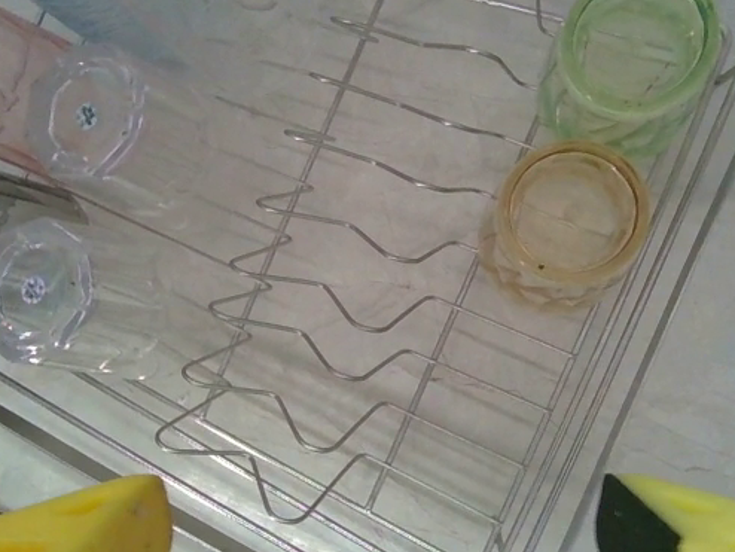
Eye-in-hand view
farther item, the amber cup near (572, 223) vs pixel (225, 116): pixel (225, 116)
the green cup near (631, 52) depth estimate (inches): 9
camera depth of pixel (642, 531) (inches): 3
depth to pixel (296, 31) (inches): 15
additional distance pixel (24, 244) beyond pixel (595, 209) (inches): 2
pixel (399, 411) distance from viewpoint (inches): 13
